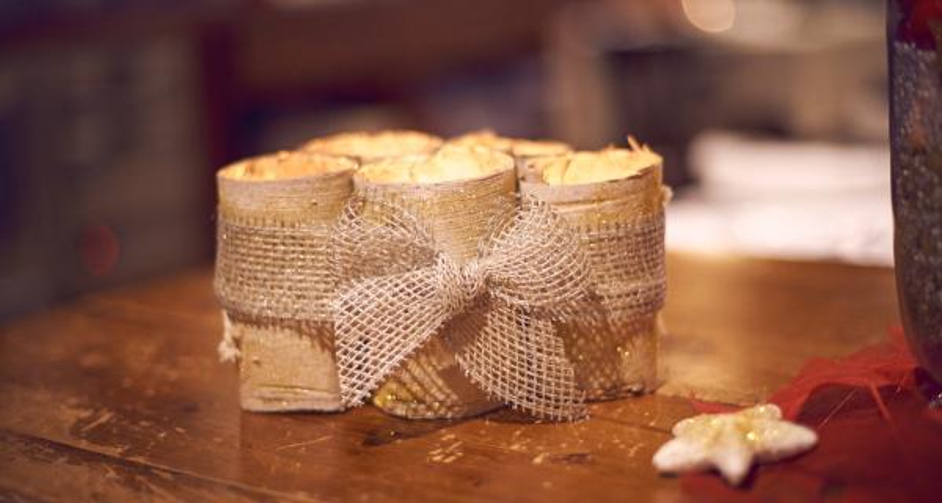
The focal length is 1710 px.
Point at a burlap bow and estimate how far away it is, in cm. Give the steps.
Location: (460, 302)
Endpoints: (338, 280), (567, 315)
Apparent size = √((567 − 338)² + (315 − 280)²) = 232 px
Real size ≈ 7.4 cm
Distance from the camera = focal length × real size ÷ apparent size = 1710 × 7.4 ÷ 232 = 54.5 cm
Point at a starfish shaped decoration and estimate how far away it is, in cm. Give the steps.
Location: (733, 442)
Endpoints: (655, 453), (814, 431)
Apparent size = √((814 − 655)² + (453 − 431)²) = 161 px
Real size ≈ 4.7 cm
Distance from the camera = focal length × real size ÷ apparent size = 1710 × 4.7 ÷ 161 = 49.9 cm
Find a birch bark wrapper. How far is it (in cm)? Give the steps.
Location: (459, 244)
Endpoints: (427, 417), (452, 181)
Apparent size = √((452 − 427)² + (417 − 181)²) = 237 px
Real size ≈ 7.6 cm
Distance from the camera = focal length × real size ÷ apparent size = 1710 × 7.6 ÷ 237 = 54.8 cm
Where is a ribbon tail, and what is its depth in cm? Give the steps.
Location: (382, 329)
Endpoints: (341, 400), (426, 271)
Apparent size = √((426 − 341)² + (400 − 271)²) = 154 px
Real size ≈ 4.9 cm
Distance from the camera = focal length × real size ÷ apparent size = 1710 × 4.9 ÷ 154 = 54.4 cm
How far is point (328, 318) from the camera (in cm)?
55.4
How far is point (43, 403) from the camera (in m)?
0.592
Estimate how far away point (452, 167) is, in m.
0.561
